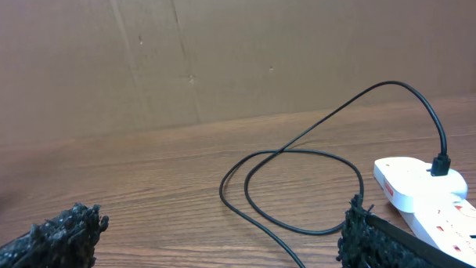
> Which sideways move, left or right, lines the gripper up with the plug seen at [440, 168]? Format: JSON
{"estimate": "right"}
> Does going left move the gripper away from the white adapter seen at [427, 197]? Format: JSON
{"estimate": true}
